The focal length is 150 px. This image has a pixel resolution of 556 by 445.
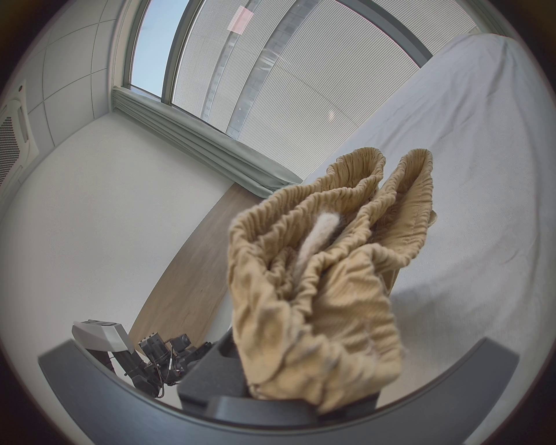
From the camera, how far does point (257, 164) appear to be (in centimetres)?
116.9

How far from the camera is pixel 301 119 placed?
3.134ft

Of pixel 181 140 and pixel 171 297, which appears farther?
pixel 181 140

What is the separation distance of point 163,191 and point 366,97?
1.625 m

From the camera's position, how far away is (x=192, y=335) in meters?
0.645

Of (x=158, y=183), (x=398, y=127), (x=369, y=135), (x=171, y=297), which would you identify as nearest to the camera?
(x=398, y=127)

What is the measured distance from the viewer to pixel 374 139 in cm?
51.4

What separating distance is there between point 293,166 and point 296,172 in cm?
5.6

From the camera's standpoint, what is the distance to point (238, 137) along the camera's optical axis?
3.845ft

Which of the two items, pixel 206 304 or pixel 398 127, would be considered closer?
pixel 398 127

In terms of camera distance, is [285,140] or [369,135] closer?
[369,135]

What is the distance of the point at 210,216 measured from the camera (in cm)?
106.2

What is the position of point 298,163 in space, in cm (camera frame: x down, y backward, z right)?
(-49.9, -120.7, 17.1)

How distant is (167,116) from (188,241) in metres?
1.153

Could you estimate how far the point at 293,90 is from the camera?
822 millimetres

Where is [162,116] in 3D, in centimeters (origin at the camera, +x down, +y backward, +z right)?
(-98.6, -98.9, -106.6)

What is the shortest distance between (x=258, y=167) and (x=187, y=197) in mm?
629

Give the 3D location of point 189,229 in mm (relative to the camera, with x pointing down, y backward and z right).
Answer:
(43, -985, -633)

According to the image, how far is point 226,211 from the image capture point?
1.144 metres

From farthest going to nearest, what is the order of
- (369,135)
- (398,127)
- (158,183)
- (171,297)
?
1. (158,183)
2. (171,297)
3. (369,135)
4. (398,127)

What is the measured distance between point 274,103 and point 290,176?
591 mm

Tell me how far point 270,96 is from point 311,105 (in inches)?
11.70

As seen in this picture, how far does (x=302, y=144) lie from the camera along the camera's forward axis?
1.083 metres
